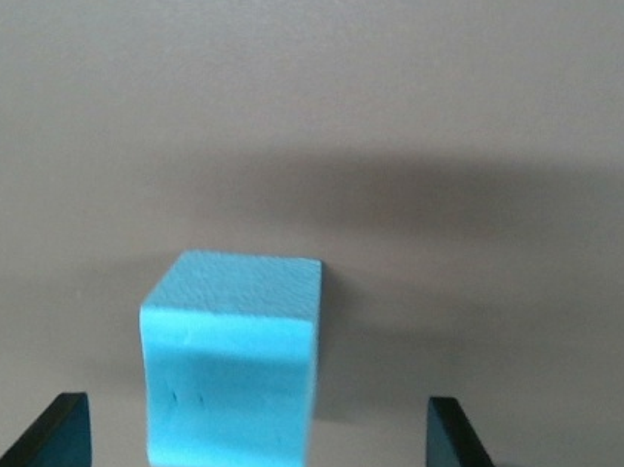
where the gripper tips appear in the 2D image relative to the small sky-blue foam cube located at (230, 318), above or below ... below
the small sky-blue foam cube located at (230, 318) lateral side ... left
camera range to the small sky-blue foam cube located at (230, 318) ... 20 cm
